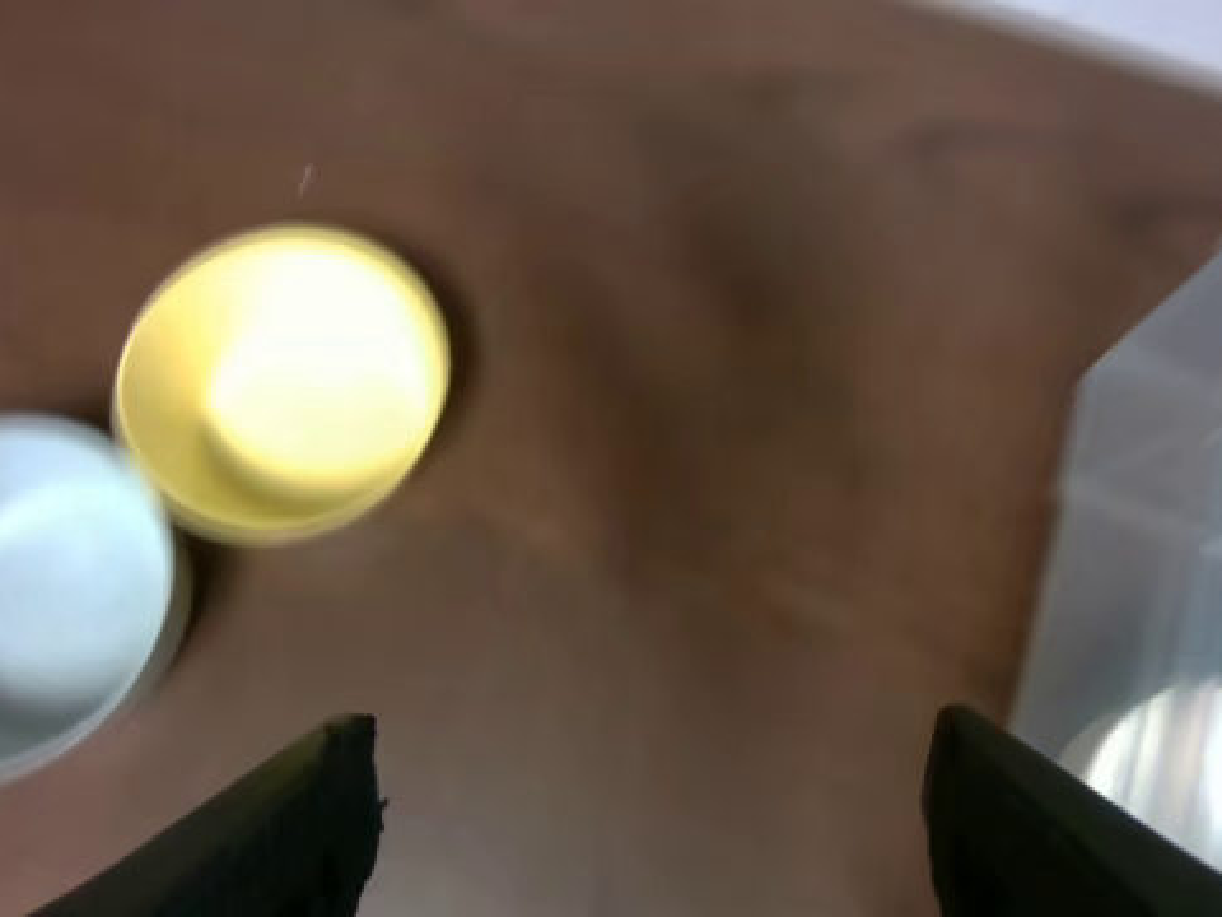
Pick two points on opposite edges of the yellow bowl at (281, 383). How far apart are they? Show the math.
True size ~ 12.0 cm
Edges: (149, 475), (422, 283)
Size in the image = sqrt((422 - 149)**2 + (475 - 283)**2) = 334 px
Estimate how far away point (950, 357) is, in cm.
38.1
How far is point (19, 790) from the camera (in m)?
0.300
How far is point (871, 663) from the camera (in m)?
0.339
